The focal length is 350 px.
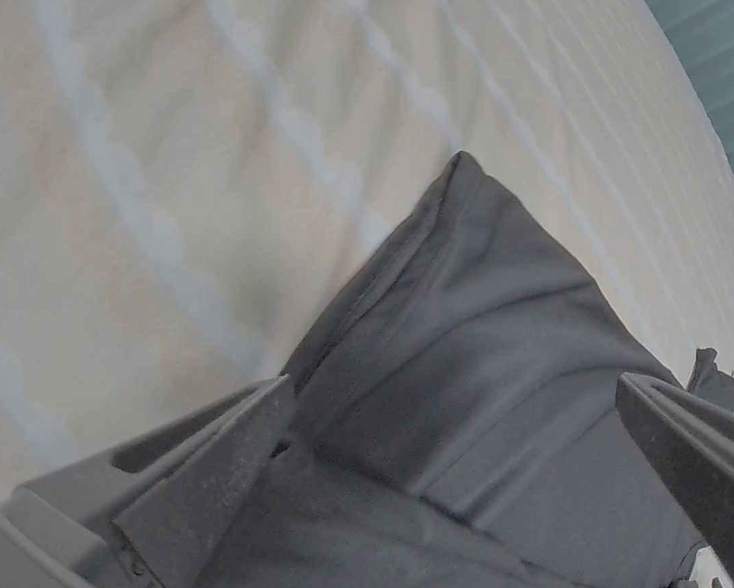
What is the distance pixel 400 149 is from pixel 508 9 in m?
0.216

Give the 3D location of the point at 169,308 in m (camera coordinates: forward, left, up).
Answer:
(0.128, 0.072, -0.008)

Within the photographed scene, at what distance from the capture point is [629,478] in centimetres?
23.2

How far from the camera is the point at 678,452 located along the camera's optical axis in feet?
0.181

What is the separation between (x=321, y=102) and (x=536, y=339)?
0.571ft

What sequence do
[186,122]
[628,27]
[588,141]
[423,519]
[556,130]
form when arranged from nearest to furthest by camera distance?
[186,122] → [423,519] → [556,130] → [588,141] → [628,27]

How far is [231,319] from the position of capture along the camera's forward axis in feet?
0.449

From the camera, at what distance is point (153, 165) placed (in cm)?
12.6

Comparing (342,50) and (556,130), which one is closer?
(342,50)

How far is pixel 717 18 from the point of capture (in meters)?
0.578

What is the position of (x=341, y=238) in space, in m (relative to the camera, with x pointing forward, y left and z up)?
(0.156, 0.011, 0.024)

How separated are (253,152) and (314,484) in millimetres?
135

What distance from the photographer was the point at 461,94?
0.194m

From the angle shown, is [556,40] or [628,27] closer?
[556,40]

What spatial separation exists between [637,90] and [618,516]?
540 millimetres

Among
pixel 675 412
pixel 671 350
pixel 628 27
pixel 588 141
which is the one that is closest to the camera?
pixel 675 412

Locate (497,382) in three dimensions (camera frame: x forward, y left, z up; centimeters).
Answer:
(17.5, -6.4, -4.7)

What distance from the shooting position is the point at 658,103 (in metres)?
0.401

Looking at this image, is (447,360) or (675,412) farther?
(447,360)

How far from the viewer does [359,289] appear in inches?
5.94

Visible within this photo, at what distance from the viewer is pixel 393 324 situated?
15.2 cm

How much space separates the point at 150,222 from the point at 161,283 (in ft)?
0.075

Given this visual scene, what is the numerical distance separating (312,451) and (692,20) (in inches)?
63.65
